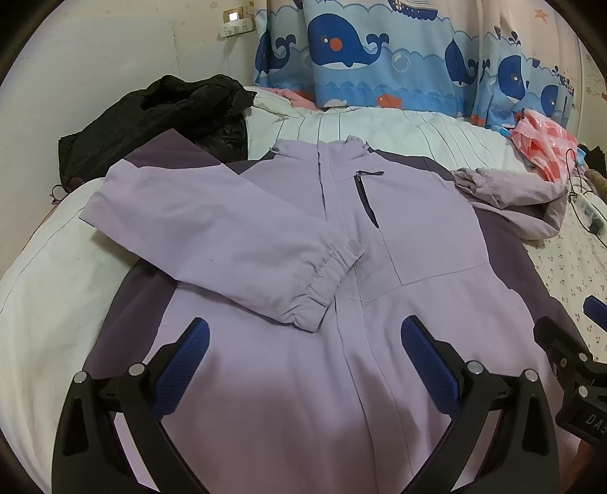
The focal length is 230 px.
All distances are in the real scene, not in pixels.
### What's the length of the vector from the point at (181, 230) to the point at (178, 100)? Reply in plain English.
Somewhere around 0.462 meters.

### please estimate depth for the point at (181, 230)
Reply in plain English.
I'd estimate 0.215 meters.

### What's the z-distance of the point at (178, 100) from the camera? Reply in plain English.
I'd say 0.431 meters.

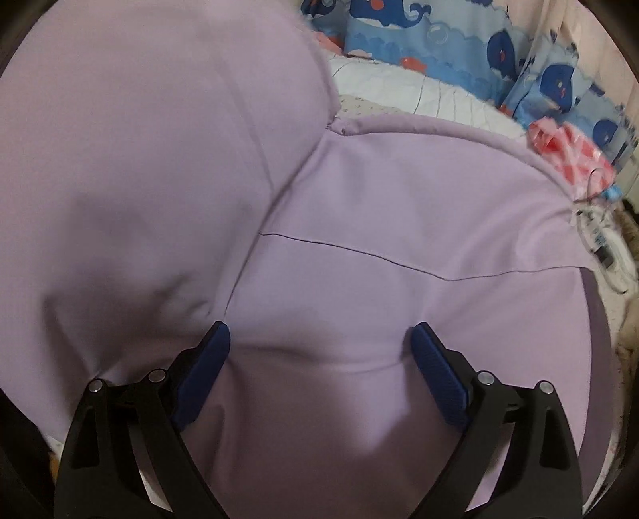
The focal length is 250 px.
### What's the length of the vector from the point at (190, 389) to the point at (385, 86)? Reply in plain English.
Somewhere around 0.720 meters.

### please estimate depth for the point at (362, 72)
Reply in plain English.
I'd estimate 0.568 meters.

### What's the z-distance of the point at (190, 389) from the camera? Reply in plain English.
I'd say 0.066 meters.

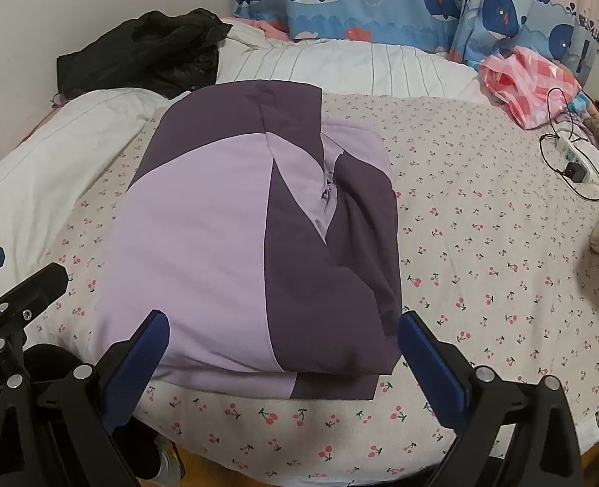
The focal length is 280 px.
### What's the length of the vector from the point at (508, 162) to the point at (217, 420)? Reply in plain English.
Somewhere around 0.691 meters.

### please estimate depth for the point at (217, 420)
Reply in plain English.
I'd estimate 0.233 meters.

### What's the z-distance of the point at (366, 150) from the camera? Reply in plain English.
I'd say 0.336 meters.

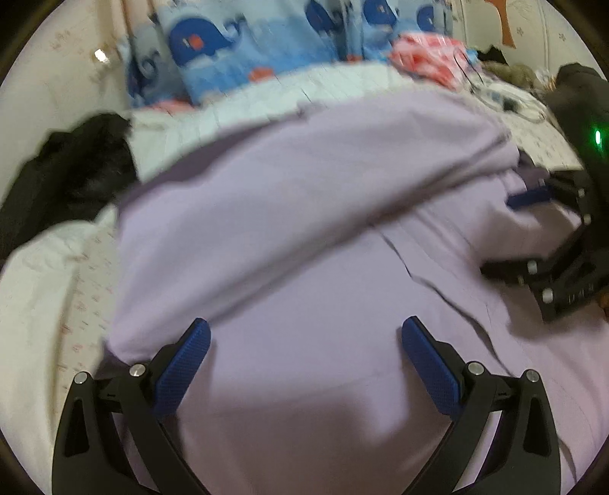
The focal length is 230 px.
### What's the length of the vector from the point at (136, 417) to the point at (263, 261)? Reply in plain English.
Somewhere around 0.113 meters.

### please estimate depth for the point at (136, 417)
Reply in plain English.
I'd estimate 0.040 meters.

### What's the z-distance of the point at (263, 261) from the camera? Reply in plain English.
I'd say 0.143 meters.

